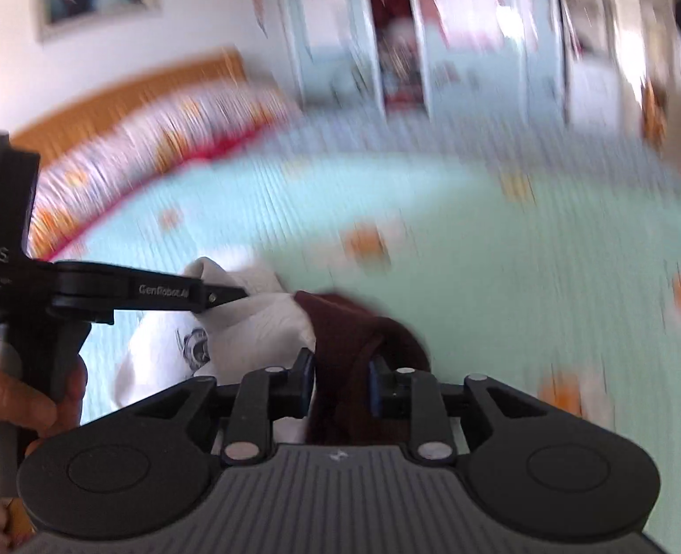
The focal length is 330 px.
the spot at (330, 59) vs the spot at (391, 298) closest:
spot at (391, 298)
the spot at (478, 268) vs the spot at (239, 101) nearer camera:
spot at (478, 268)
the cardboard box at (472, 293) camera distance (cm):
not in this picture
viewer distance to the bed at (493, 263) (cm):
45.5
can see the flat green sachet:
no
